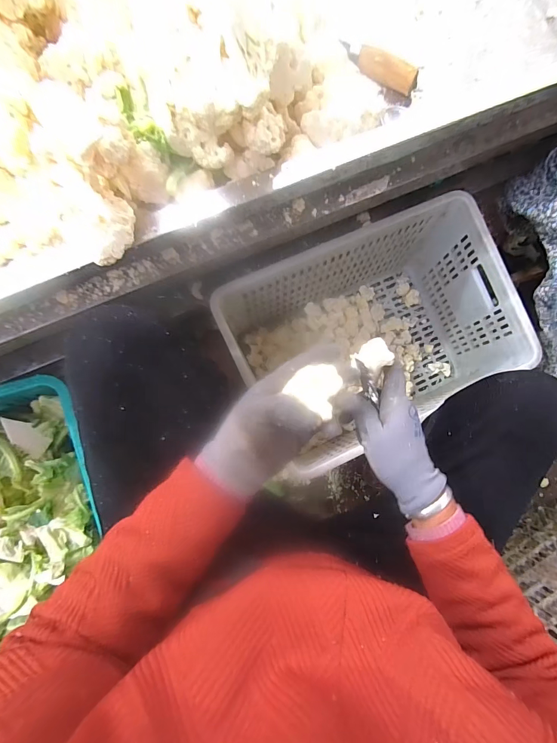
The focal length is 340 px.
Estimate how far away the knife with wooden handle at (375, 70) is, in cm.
48.6
